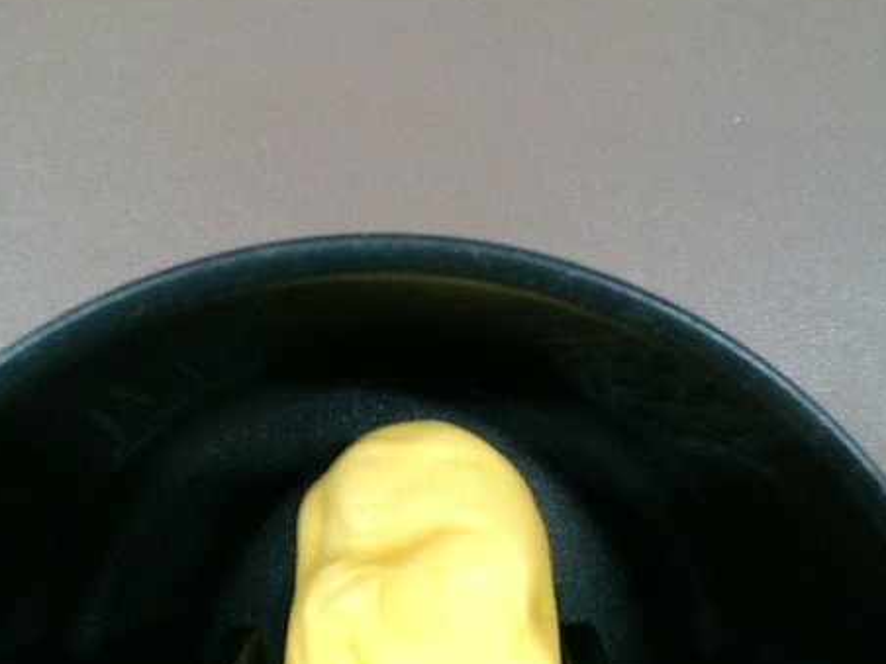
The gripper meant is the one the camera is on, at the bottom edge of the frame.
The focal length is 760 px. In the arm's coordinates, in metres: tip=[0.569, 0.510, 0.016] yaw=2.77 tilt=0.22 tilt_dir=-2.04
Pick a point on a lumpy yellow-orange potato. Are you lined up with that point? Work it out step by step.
Lumpy yellow-orange potato: pixel (422, 643)
Spot straight below the gripper: (409, 657)
Offset right in the picture ≈ 0.003 m
Offset up in the picture ≈ 0.012 m
Picture right, in the arm's axes = (cos(yaw), sin(yaw)) = (cos(2.77), sin(2.77)) = (-0.932, 0.363)
Picture up, in the arm's axes = (-sin(yaw), cos(yaw)) = (-0.363, -0.932)
Move = offset right × picture right + offset up × picture up = 0.003 × (-0.932, 0.363) + 0.012 × (-0.363, -0.932) = (-0.007, -0.010) m
Goal = tip + move = (0.569, 0.510) + (-0.007, -0.010) = (0.562, 0.500) m
Length of the move = √((-0.007)² + (-0.010)²) = 0.012 m
Lined up (within 0.02 m)? 0.012 < 0.02, so yes
